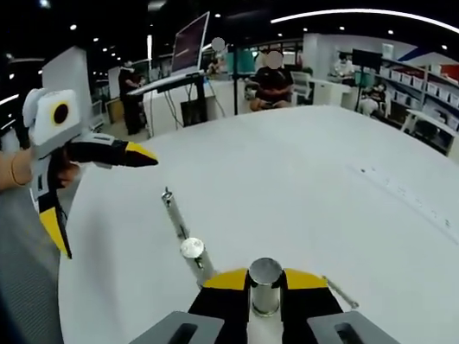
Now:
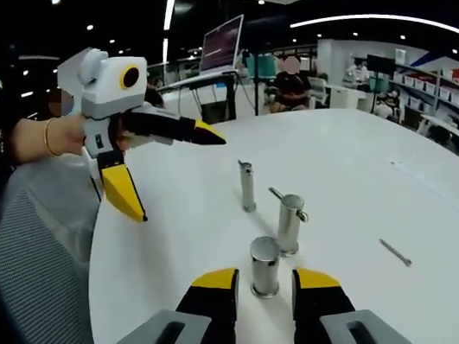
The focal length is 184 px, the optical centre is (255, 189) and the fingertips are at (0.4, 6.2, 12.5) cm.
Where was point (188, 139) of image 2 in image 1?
[122, 163]
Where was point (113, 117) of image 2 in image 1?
[54, 153]
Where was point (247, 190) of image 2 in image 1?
[176, 218]
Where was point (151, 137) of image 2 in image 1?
[93, 163]
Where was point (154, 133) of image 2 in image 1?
[93, 160]
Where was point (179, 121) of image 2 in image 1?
[112, 147]
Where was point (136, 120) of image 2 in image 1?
[76, 150]
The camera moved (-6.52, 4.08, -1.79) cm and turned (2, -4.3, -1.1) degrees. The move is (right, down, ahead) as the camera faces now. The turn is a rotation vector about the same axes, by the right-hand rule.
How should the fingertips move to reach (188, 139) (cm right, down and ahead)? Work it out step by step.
Same point in image 1: (122, 163)
Lens distortion: too large to triangulate
Depth ≈ 21.6 cm
Right of the camera ≈ -8.6 cm
Down from the camera ≈ -6.3 cm
Offset = (right, down, depth) − fingertips = (-8.6, -6.3, 21.6) − (0.4, 6.2, 12.5) = (-9.0, -12.5, 9.1) cm
Would the fingertips close on that exact spot? no
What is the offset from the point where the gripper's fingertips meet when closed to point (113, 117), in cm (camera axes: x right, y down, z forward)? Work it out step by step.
Same point in image 1: (54, 153)
Lens distortion: too large to triangulate
Depth ≈ 14.3 cm
Right of the camera ≈ -15.4 cm
Down from the camera ≈ -7.7 cm
Offset = (right, down, depth) − fingertips = (-15.4, -7.7, 14.3) − (0.4, 6.2, 12.5) = (-15.8, -13.9, 1.8) cm
Would the fingertips close on that exact spot? no
